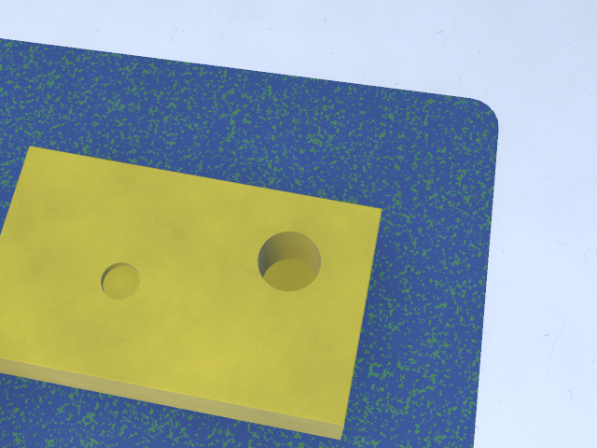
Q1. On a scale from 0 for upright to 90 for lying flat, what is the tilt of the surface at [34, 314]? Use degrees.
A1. ~90°

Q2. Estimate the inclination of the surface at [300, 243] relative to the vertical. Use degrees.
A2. ~0°

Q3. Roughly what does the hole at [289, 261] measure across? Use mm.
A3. ~30 millimetres

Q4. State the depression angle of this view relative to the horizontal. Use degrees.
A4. ~69°

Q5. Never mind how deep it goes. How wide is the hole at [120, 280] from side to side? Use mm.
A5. ~18 millimetres

